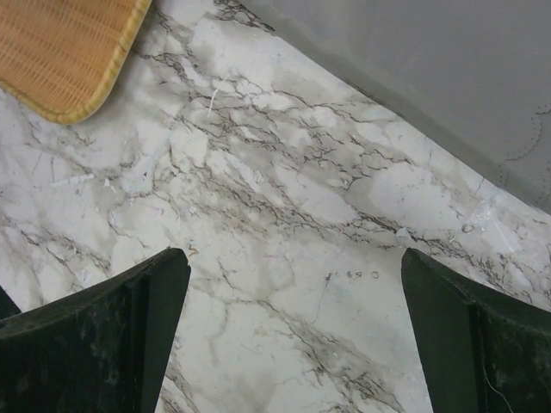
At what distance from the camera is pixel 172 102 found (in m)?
0.345

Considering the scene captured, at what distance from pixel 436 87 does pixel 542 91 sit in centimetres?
6.4

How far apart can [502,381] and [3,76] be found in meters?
0.497

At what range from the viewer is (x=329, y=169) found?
287 mm

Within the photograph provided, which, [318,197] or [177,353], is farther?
[177,353]

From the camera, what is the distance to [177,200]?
13.38 inches

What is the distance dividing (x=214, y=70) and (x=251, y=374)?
0.849 ft

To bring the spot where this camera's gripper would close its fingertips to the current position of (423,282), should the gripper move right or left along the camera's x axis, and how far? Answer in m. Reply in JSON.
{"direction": "right", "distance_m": 0.041}

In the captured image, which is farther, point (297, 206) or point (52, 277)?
point (52, 277)

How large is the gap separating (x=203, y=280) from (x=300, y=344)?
100mm

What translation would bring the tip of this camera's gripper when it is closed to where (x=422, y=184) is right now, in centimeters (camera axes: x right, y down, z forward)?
(9.8, -3.5, 11.1)

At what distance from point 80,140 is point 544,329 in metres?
0.413

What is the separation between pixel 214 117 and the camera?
1.073 feet

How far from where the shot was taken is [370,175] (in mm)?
274

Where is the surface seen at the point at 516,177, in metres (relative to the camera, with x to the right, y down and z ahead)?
(0.153, -0.018, 0.224)

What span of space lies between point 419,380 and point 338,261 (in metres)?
0.102

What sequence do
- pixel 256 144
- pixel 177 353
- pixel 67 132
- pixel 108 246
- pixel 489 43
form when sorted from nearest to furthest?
pixel 489 43
pixel 256 144
pixel 177 353
pixel 108 246
pixel 67 132

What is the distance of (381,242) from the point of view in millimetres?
270

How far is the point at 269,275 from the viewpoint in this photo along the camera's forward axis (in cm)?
30.4

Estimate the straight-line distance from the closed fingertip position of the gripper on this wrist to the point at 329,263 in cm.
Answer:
14.2

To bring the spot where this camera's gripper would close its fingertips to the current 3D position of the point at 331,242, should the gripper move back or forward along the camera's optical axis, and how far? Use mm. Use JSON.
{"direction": "forward", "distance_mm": 136}

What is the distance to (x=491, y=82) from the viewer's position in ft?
0.757

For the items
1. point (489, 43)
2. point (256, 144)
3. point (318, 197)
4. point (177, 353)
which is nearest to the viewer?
point (489, 43)

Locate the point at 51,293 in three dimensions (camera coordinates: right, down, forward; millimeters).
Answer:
(-228, 89, 398)

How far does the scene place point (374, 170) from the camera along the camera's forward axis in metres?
0.273

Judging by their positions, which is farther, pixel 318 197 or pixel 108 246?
pixel 108 246

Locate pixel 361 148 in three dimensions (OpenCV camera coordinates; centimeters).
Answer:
(6.5, -4.4, 27.7)
